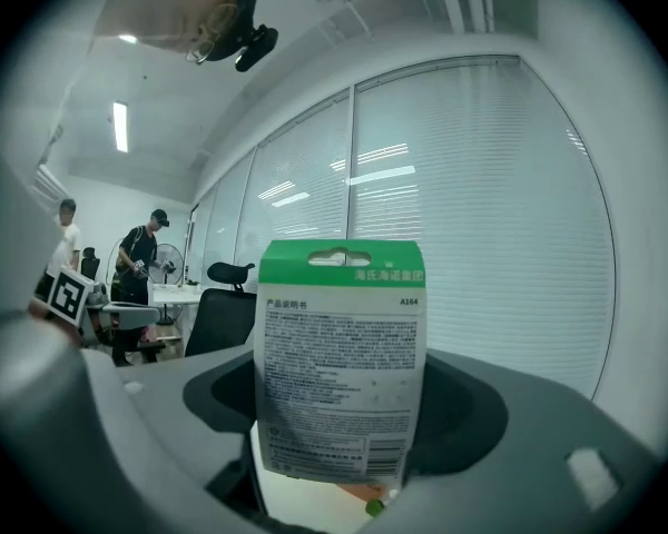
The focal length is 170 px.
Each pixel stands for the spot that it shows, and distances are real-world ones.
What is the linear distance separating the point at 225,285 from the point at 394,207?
1431 mm

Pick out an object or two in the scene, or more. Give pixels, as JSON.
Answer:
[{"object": "bandage box", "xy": [340, 361]}]

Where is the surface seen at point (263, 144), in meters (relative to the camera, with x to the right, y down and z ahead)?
(-0.613, -1.054, 1.194)

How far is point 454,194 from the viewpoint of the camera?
1.485 feet

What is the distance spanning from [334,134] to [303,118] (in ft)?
1.406

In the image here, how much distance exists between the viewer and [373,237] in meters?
0.630

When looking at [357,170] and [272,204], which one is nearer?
[357,170]

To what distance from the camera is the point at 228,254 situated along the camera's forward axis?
132.7 centimetres

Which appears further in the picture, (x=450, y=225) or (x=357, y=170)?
(x=357, y=170)

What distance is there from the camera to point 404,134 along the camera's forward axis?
548 millimetres

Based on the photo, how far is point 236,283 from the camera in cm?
93.2

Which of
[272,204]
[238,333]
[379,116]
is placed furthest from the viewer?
[272,204]

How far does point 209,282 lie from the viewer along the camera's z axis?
160.3 cm

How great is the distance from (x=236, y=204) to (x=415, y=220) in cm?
144.7

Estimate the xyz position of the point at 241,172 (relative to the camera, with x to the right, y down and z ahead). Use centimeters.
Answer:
(-88.4, -88.7, 135.6)

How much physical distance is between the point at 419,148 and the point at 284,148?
0.915m

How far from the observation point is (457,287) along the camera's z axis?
0.448 m

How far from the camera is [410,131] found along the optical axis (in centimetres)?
53.4
